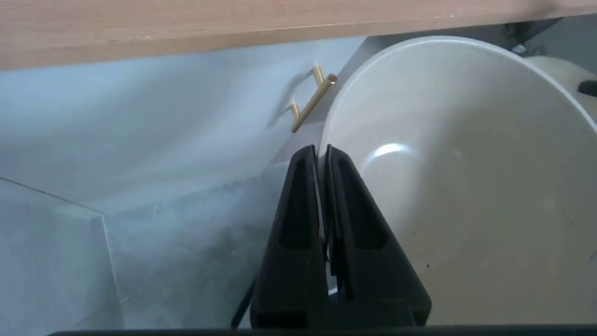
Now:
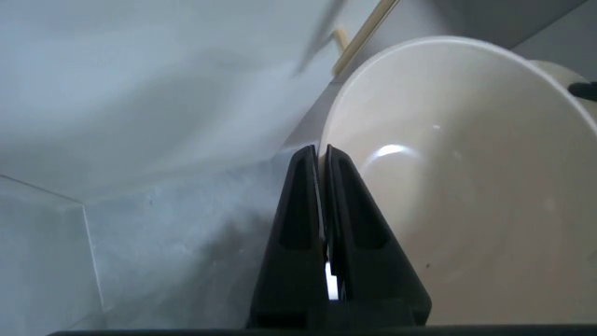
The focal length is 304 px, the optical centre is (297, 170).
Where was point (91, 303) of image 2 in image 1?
[110, 295]
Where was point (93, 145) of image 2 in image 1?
[126, 179]
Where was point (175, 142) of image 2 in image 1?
[182, 173]
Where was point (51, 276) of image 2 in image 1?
[84, 272]
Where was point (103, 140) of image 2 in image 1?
[133, 177]
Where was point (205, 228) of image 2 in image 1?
[204, 233]
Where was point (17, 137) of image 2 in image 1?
[83, 180]
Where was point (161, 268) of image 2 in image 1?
[167, 267]
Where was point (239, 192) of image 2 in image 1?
[233, 203]
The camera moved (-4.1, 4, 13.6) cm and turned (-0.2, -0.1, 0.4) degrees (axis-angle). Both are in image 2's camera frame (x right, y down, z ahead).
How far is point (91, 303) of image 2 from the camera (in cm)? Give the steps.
Match in image 1: (110, 295)
Lens distortion: small
With the camera's turn undone = (110, 295) rotated by (0.2, 0.1, -0.4) degrees = (112, 295)
Parallax in x = 112 - 91 = 21 px
Pixels from centre = 112 - 297 = -185 px
Depth = (focal length * move right - pixels from centre * move ahead) / parallax = (304 * (-4.1) - (-185) * 13.6) / 21 = (-1246.4 - (-2516)) / 21 = 1269.6 / 21 = 60.5 cm
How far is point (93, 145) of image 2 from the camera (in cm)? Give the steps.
Match in image 1: (126, 179)
Lens distortion: small
With the camera's turn undone = (126, 179) rotated by (0.2, 0.1, -0.4) degrees = (127, 179)
Parallax in x = 127 - 93 = 34 px
Pixels from centre = 127 - 297 = -170 px
Depth = (focal length * move right - pixels from centre * move ahead) / parallax = (304 * (-4.1) - (-170) * 13.6) / 34 = (-1246.4 - (-2312)) / 34 = 1065.6 / 34 = 31.3 cm
